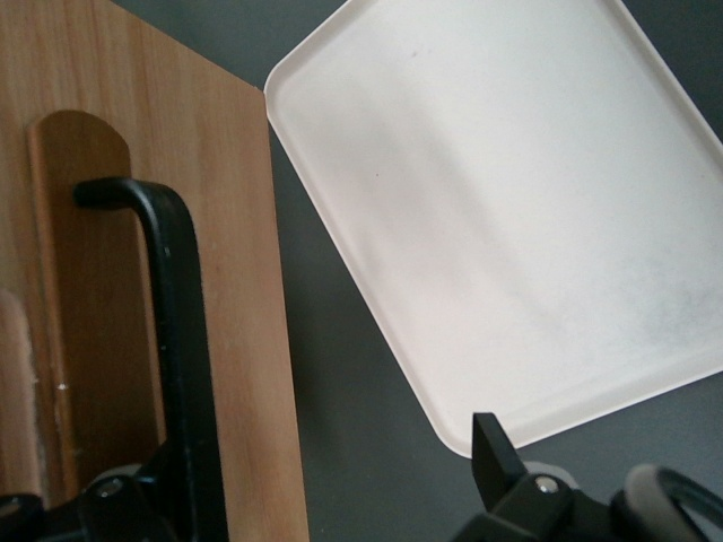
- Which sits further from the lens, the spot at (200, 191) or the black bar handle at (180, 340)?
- The spot at (200, 191)
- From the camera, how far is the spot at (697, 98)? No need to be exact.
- 29 cm
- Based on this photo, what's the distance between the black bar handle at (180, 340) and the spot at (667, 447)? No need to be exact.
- 34 cm
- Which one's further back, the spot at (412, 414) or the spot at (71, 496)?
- The spot at (412, 414)
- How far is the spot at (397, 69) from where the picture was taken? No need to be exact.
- 36 cm
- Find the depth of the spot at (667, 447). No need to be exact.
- 31 cm
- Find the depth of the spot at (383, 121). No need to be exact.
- 37 cm
